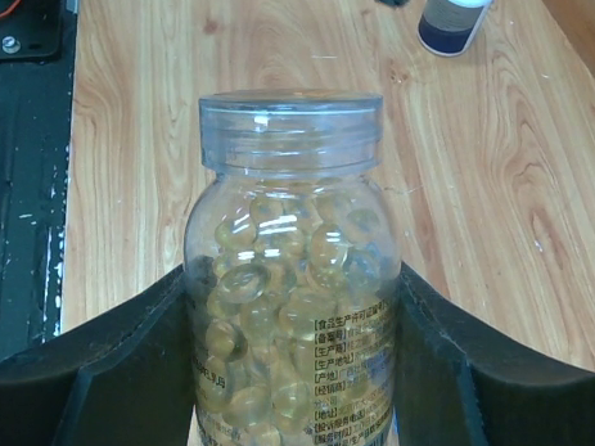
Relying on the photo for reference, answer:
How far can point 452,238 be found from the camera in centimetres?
37.6

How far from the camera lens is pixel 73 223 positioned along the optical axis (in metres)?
0.370

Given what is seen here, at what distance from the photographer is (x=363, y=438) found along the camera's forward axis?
10.4 cm

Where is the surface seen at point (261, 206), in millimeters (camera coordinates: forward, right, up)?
(95, -7, 3)

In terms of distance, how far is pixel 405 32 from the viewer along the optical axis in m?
0.446

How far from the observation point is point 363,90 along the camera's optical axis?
1.382 feet

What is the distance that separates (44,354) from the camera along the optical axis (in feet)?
0.266

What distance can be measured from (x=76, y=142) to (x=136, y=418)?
0.351 m

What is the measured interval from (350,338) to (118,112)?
36.2 centimetres

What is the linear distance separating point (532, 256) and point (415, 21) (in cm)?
23.7

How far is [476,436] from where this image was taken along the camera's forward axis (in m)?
0.063

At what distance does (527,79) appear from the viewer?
0.432m

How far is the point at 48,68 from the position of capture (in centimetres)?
41.6

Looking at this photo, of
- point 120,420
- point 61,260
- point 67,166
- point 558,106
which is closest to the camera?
point 120,420

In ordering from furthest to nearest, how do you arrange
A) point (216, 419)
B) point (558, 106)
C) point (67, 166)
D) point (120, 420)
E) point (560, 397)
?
1. point (558, 106)
2. point (67, 166)
3. point (216, 419)
4. point (120, 420)
5. point (560, 397)

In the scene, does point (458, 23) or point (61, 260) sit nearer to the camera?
point (61, 260)

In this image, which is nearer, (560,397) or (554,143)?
(560,397)

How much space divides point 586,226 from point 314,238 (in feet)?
1.206

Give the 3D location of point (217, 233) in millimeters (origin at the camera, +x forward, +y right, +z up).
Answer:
(98, -15, -2)

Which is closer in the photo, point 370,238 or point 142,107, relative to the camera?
point 370,238

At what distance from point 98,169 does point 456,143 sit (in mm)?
286

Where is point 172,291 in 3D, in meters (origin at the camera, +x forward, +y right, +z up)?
(0.115, -0.028, -0.015)

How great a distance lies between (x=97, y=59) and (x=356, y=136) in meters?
0.391
